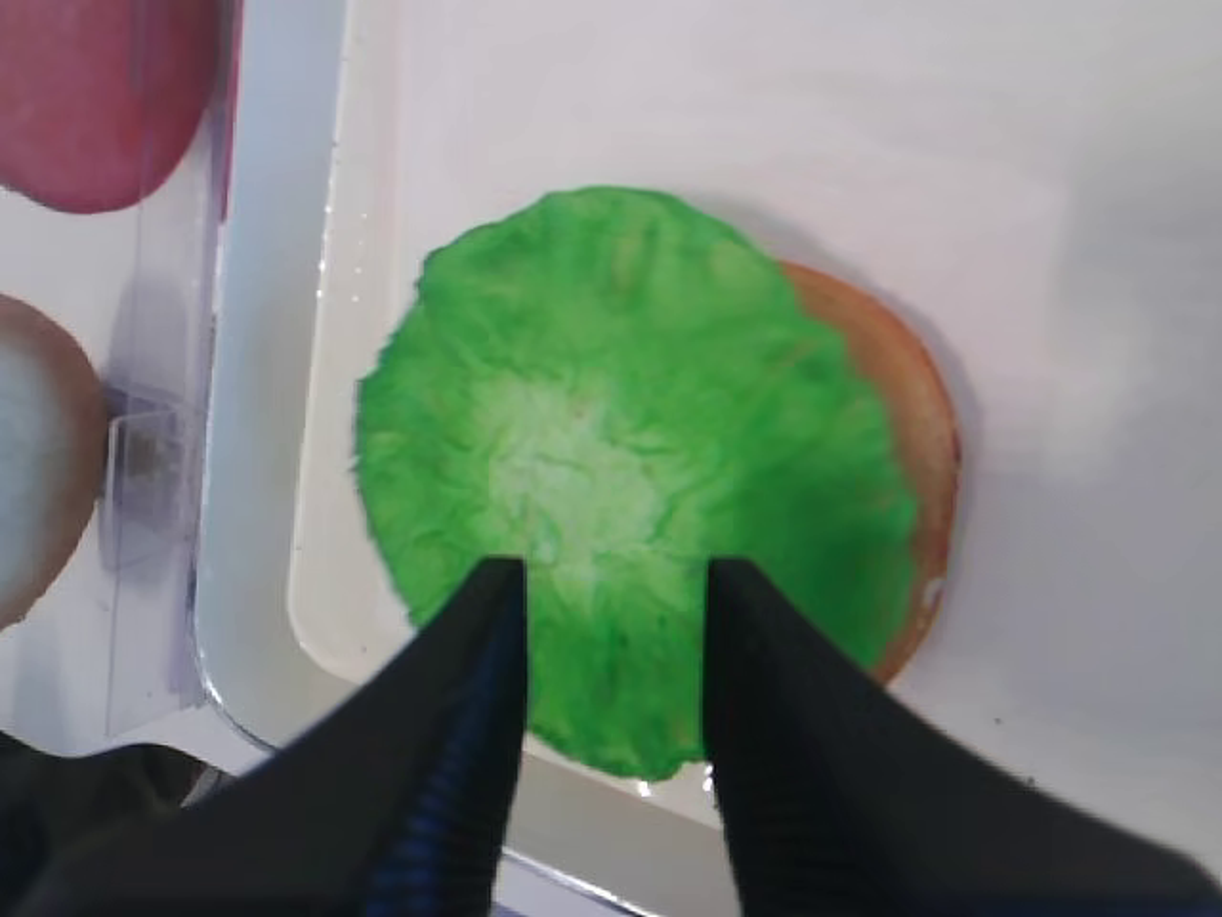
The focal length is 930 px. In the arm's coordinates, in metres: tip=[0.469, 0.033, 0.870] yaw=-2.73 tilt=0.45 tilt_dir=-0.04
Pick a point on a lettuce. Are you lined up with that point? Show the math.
Lettuce: at (631, 467)
Going straight down, the gripper lands at: (744, 504)
Gap right in the image ≈ -0.025 m
Gap up in the image ≈ 0.005 m
Image right, in the arm's axes = (cos(yaw), sin(yaw)) = (cos(-2.73), sin(-2.73)) = (-0.916, -0.400)
Image up, in the arm's axes = (-sin(yaw), cos(yaw)) = (0.400, -0.916)
Move = gap right · image right + gap up · image up = -0.025 · (-0.916, -0.400) + 0.005 · (0.400, -0.916) = (0.025, 0.005) m
Target = tip + move = (0.469, 0.033) + (0.025, 0.005) = (0.494, 0.038) m
Length of the move = √(0.025² + 0.005²) = 0.025 m
Lined up (within 0.02 m)? 0.025 ≥ 0.02, so no
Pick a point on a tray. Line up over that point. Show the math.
Tray: at (289, 572)
Going straight down, the gripper lands at: (744, 504)
Gap right in the image ≈ -0.135 m
Gap up in the image ≈ -0.039 m
Image right, in the arm's axes = (cos(yaw), sin(yaw)) = (cos(-2.73), sin(-2.73)) = (-0.916, -0.400)
Image up, in the arm's axes = (-sin(yaw), cos(yaw)) = (0.400, -0.916)
Move = gap right · image right + gap up · image up = -0.135 · (-0.916, -0.400) + (-0.039) · (0.400, -0.916) = (0.108, 0.090) m
Target = tip + move = (0.469, 0.033) + (0.108, 0.090) = (0.577, 0.123) m
Length of the move = √(0.108² + 0.090²) = 0.141 m
Lined up already (within 0.02 m)? 0.141 ≥ 0.02, so no
